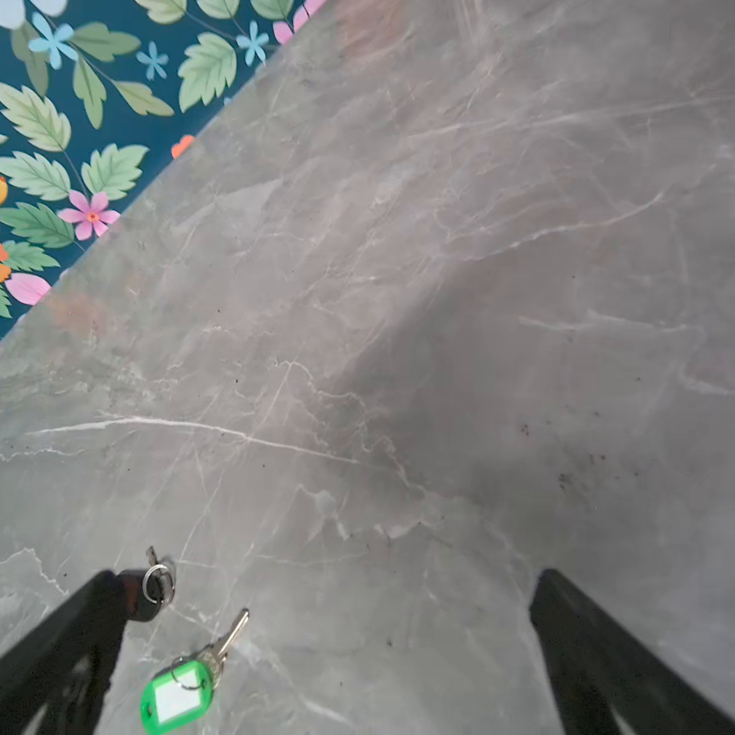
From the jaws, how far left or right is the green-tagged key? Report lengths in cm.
7.2 cm left
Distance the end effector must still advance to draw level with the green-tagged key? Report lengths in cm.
5.0 cm
